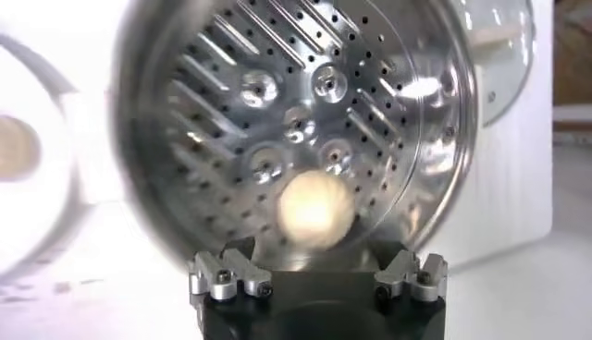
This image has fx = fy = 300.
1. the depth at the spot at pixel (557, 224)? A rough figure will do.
59 cm.
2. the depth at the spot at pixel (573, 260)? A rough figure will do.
49 cm.
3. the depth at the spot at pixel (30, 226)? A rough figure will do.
40 cm.
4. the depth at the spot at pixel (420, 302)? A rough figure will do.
14 cm.
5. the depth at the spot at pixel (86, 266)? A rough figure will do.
42 cm.
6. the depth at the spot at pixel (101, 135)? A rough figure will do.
41 cm.
